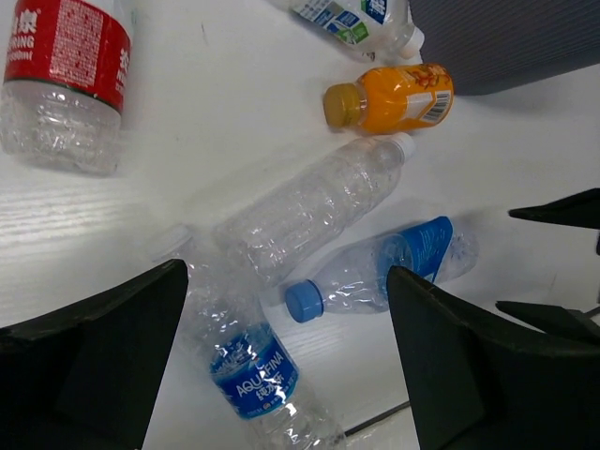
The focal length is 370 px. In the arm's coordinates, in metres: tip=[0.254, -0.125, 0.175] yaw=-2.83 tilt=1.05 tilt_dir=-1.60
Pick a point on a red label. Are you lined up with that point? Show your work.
Red label: at (66, 42)
Going straight down, the gripper lands at: (188, 263)
Error right in the picture ≈ -0.087 m
Error up in the picture ≈ 0.124 m
Picture right, in the arm's axes = (cos(yaw), sin(yaw)) = (cos(-2.83), sin(-2.83)) = (-0.952, -0.307)
Picture up, in the arm's axes = (-sin(yaw), cos(yaw)) = (0.307, -0.952)
Move = error right * picture right + error up * picture up = -0.087 * (-0.952, -0.307) + 0.124 * (0.307, -0.952) = (0.121, -0.091) m
Goal = tip + move = (0.254, -0.125) + (0.121, -0.091) = (0.375, -0.216) m
Length of the move = sqrt(0.121^2 + (-0.091)^2) = 0.151 m
Lined up (within 0.02 m)? 0.151 >= 0.02, so no
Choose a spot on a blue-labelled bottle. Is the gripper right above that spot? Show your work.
Blue-labelled bottle: at (230, 339)
Going straight down, the gripper lands at: (188, 263)
Error right in the picture ≈ 0.022 m
Error up in the picture ≈ -0.054 m
Picture right, in the arm's axes = (cos(yaw), sin(yaw)) = (cos(-2.83), sin(-2.83)) = (-0.952, -0.307)
Picture up, in the arm's axes = (-sin(yaw), cos(yaw)) = (0.307, -0.952)
Move = error right * picture right + error up * picture up = 0.022 * (-0.952, -0.307) + (-0.054) * (0.307, -0.952) = (-0.038, 0.045) m
Goal = tip + move = (0.254, -0.125) + (-0.038, 0.045) = (0.216, -0.080) m
Length of the move = sqrt((-0.038)^2 + 0.045^2) = 0.059 m
Lined up (within 0.02 m)? 0.059 >= 0.02, so no
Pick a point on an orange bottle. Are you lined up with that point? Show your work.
Orange bottle: at (390, 98)
Going straight down, the gripper lands at: (188, 263)
Error right in the picture ≈ 0.162 m
Error up in the picture ≈ 0.150 m
Picture right, in the arm's axes = (cos(yaw), sin(yaw)) = (cos(-2.83), sin(-2.83)) = (-0.952, -0.307)
Picture up, in the arm's axes = (-sin(yaw), cos(yaw)) = (0.307, -0.952)
Move = error right * picture right + error up * picture up = 0.162 * (-0.952, -0.307) + 0.150 * (0.307, -0.952) = (-0.108, -0.193) m
Goal = tip + move = (0.254, -0.125) + (-0.108, -0.193) = (0.146, -0.318) m
Length of the move = sqrt((-0.108)^2 + (-0.193)^2) = 0.221 m
Lined up (within 0.02 m)? 0.221 >= 0.02, so no
